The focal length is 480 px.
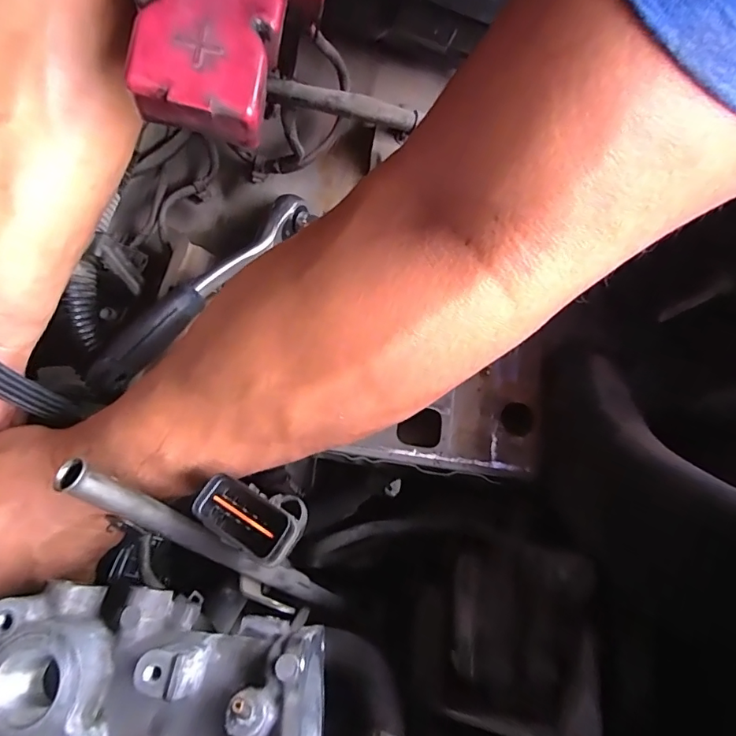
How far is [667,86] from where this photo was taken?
0.370 feet

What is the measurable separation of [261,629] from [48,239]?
22.8 cm

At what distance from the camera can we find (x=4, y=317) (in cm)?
26.1

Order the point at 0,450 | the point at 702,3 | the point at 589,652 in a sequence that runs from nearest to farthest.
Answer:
the point at 702,3
the point at 0,450
the point at 589,652

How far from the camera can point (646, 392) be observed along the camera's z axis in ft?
1.024

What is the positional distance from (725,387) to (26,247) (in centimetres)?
39.8

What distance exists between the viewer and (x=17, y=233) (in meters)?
0.243

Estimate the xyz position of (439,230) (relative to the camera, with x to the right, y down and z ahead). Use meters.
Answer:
(0.024, -0.047, 0.161)

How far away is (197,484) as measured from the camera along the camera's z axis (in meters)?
0.227

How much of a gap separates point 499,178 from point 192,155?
329mm

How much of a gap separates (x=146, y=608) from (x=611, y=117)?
0.257 meters

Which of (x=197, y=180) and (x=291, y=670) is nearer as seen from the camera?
(x=291, y=670)

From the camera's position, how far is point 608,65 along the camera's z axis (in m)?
0.113

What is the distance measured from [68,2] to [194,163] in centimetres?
17.7

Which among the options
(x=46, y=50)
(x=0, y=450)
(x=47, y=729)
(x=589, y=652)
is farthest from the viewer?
(x=589, y=652)

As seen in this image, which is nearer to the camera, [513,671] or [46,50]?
[46,50]

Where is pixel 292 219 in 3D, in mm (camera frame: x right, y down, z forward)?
(-57, -113, 361)

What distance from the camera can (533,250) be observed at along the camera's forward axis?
0.145 m

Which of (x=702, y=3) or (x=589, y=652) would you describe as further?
(x=589, y=652)

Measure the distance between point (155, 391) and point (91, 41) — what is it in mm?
166

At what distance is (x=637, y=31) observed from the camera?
0.109 meters

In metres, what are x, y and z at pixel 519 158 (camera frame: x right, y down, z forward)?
(0.043, -0.059, 0.134)

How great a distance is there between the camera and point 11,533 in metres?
0.232
